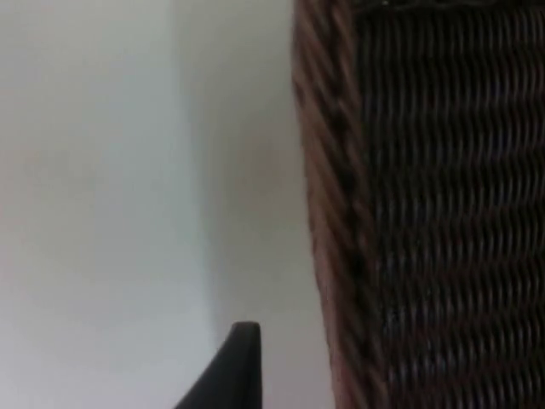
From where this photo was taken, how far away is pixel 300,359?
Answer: approx. 222 mm
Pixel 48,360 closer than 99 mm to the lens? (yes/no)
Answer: no
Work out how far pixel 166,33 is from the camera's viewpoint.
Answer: approx. 205 mm
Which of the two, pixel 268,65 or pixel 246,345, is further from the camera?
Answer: pixel 268,65
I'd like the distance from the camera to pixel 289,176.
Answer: approx. 221 mm
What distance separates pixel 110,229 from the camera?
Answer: approx. 198 mm
